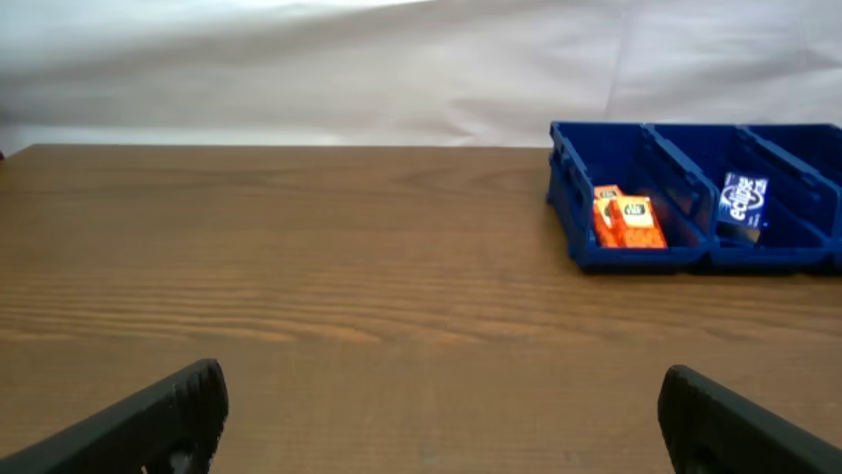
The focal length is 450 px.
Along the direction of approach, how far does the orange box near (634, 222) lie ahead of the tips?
approximately 0.284m
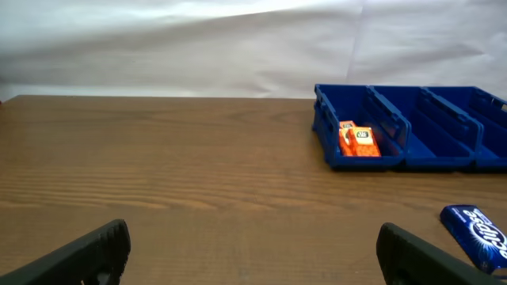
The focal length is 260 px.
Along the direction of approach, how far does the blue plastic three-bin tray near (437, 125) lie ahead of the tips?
approximately 0.331m
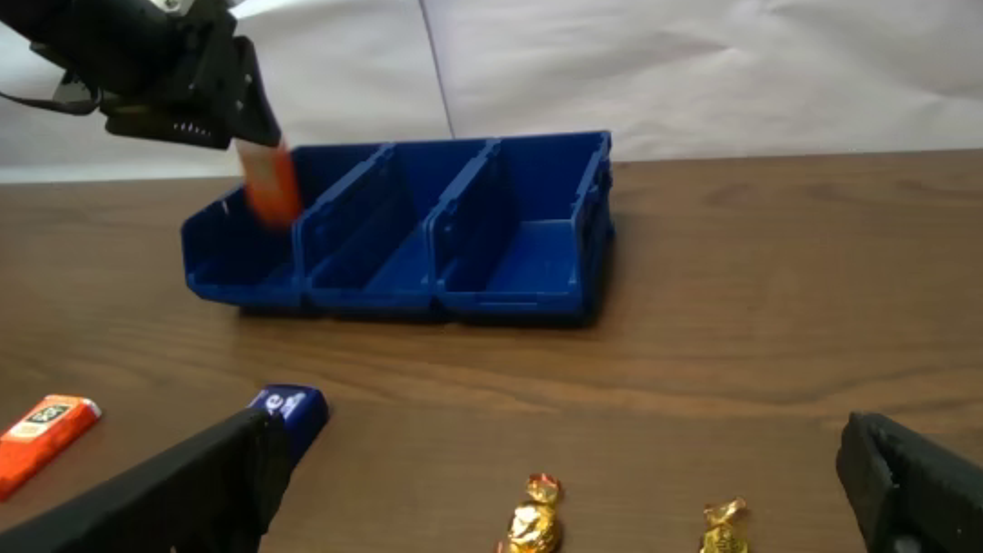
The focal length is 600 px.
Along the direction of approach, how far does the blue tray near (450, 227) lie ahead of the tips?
approximately 0.278m
